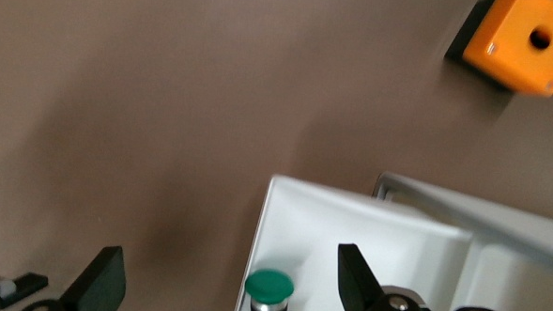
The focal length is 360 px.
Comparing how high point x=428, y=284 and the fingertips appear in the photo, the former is lower.
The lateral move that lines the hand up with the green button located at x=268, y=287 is 2.2cm right.
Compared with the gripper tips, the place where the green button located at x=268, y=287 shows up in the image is lower.
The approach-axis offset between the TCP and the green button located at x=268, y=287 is 10.7cm.
